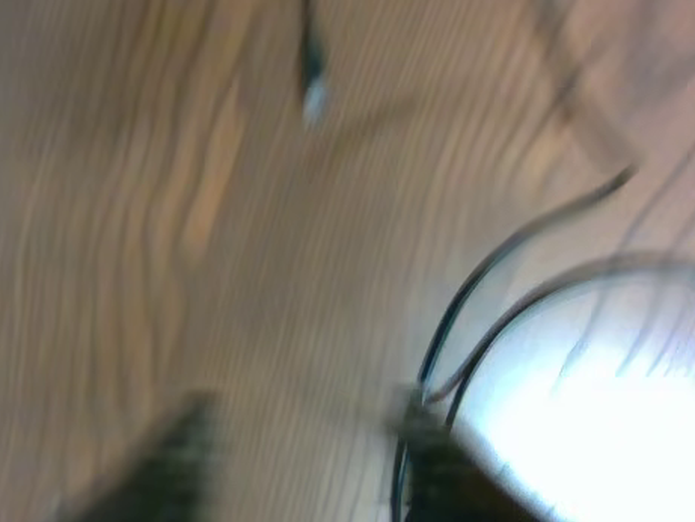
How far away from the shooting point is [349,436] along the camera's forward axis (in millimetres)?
312

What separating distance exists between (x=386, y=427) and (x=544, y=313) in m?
0.118

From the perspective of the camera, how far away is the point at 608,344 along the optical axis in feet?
0.985

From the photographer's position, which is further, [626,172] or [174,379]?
[174,379]

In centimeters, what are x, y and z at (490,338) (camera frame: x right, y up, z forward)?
(8.5, -4.6, 30.3)

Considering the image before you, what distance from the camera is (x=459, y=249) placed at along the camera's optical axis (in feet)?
0.986

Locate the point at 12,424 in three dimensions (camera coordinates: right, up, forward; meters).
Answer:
(-0.237, -0.116, 0.322)

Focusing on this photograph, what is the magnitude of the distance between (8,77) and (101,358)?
20.0cm

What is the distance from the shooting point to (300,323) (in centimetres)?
30.8

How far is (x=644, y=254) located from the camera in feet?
0.972

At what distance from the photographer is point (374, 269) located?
30.4 centimetres

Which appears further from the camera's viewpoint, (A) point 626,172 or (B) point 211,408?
(B) point 211,408

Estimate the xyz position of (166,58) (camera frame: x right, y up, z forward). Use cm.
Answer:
(-11.6, 13.0, 30.1)

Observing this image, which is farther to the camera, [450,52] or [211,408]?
[211,408]

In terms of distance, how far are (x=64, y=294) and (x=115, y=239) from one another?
54 mm

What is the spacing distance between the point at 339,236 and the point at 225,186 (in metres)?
0.079

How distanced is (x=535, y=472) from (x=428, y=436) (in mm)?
264

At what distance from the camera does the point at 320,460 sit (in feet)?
1.028

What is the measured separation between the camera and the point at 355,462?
31.2 centimetres

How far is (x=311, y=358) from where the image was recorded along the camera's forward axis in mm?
309

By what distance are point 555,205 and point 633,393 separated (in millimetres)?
118
